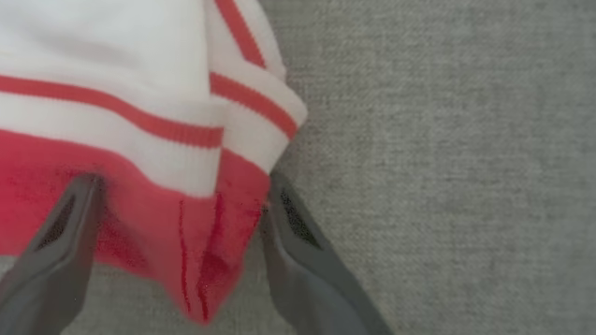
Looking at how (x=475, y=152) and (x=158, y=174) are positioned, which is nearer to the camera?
(x=158, y=174)

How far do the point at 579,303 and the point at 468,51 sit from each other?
2.29 inches

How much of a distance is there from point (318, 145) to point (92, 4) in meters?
0.06

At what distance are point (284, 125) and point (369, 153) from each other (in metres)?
0.02

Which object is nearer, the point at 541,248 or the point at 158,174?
the point at 158,174

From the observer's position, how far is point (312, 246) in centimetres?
8.5

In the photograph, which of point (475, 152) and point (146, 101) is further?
point (475, 152)

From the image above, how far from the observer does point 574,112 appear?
0.366ft

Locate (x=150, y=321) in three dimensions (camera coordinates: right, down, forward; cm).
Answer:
(-3.3, 3.5, 9.8)

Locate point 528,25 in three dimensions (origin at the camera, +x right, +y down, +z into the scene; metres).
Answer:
(0.049, -0.031, 0.112)

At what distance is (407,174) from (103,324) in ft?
0.25

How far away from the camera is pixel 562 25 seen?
0.370ft

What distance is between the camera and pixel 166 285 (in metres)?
0.10

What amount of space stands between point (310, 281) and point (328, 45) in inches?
2.15

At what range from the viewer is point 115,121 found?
89mm

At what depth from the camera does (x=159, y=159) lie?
0.283ft

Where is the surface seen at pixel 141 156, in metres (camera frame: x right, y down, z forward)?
(-0.031, -0.002, 0.087)

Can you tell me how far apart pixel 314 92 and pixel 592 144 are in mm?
59

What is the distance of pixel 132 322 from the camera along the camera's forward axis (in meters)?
0.10

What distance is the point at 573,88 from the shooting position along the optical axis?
4.41 inches

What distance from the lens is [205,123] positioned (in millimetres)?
86
